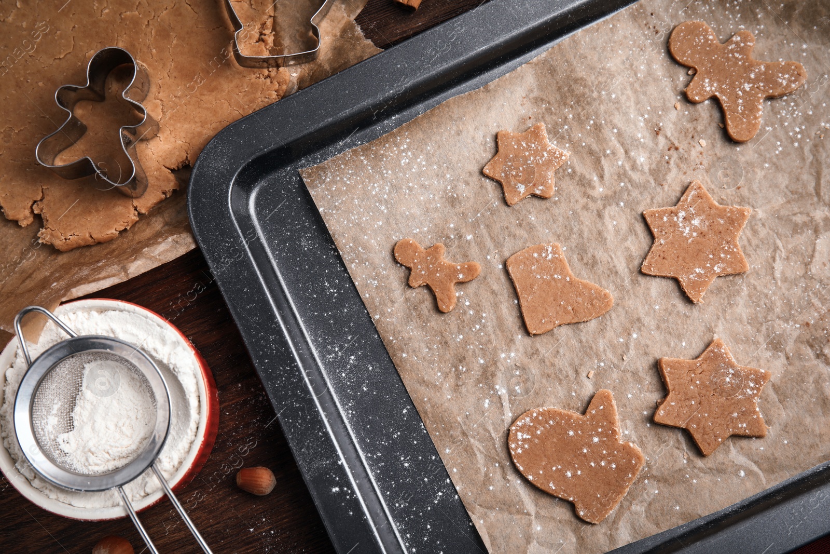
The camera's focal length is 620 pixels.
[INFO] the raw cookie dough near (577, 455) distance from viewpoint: 29.2 centimeters
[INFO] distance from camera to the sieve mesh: 28.9 centimeters
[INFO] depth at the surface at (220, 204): 29.8 centimeters
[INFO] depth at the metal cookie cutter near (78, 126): 31.4 centimeters
